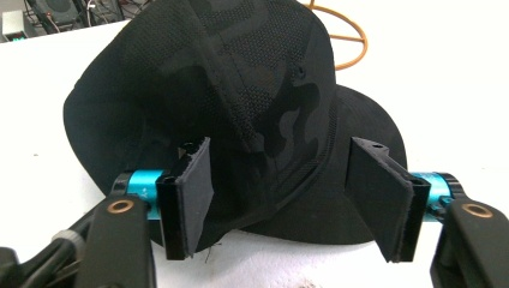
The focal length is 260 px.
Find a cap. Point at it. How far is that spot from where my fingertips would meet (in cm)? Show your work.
Where the fingertips would meet: at (276, 161), depth: about 11.4 cm
Cap: at (214, 69), depth: about 13.0 cm
Ahead = object depth - fingertip depth = 13.0 - 11.4 = 1.6 cm
Right of the fingertips: about -3.0 cm
Down from the fingertips: about -4.5 cm
Distance = sqrt(ahead^2 + right^2 + down^2) = sqrt(1.6^2 + (-3.0)^2 + (-4.5)^2) = 5.6 cm
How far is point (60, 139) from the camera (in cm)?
22.7
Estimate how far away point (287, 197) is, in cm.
16.9
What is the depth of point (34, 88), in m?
0.264
